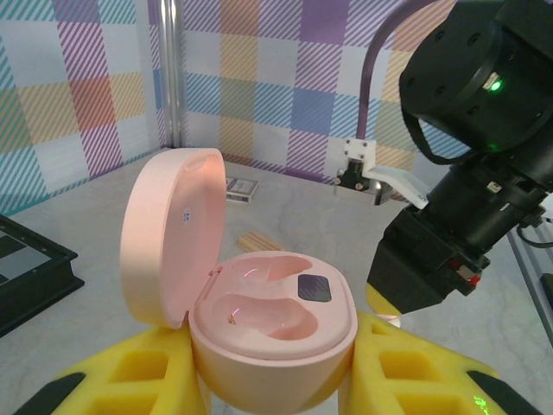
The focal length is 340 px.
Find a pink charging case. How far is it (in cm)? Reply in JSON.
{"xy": [273, 317], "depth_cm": 7.8}
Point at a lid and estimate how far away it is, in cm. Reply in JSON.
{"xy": [174, 224], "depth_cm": 8.0}
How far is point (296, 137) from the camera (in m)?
0.751
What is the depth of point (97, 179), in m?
0.624
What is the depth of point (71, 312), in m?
0.346
